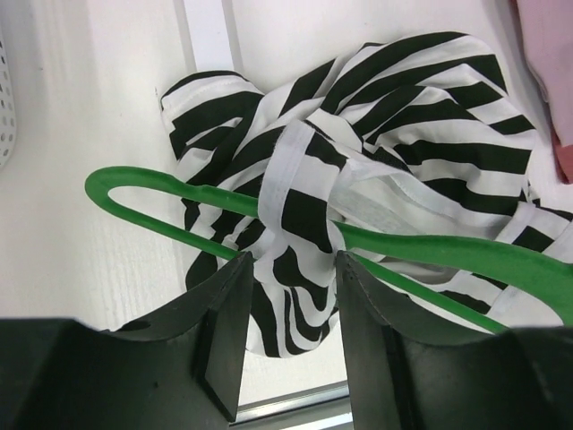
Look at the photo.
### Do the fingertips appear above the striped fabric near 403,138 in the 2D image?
No.

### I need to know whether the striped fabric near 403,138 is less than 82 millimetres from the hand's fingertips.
No.

